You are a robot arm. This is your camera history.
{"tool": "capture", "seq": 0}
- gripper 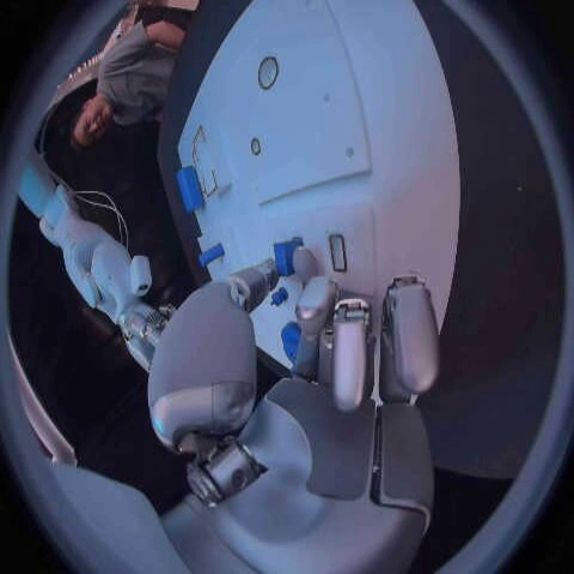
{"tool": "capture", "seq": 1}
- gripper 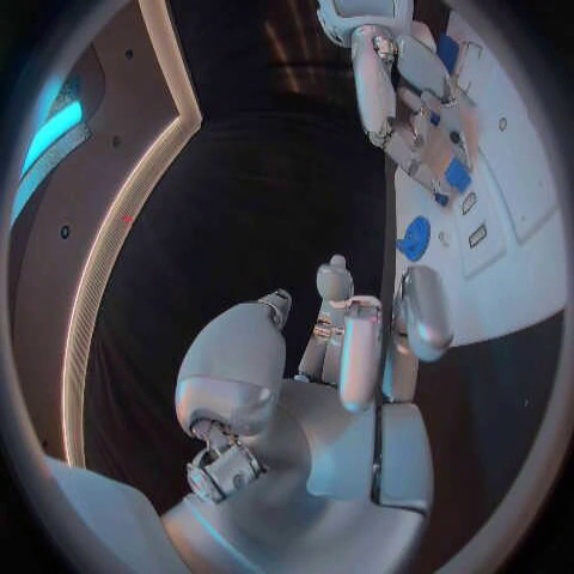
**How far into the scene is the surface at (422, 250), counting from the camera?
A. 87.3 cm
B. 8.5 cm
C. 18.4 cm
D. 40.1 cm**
C

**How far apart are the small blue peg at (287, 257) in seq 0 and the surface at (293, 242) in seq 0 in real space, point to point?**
1.2 cm

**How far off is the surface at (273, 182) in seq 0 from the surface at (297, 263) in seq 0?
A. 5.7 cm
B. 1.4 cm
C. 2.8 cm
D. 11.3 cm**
A

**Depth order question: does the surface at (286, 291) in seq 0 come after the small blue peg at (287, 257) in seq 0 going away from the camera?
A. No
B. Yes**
B

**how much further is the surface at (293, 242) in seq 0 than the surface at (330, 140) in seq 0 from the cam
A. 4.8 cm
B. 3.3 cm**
A

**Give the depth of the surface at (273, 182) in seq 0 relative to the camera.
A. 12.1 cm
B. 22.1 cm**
A

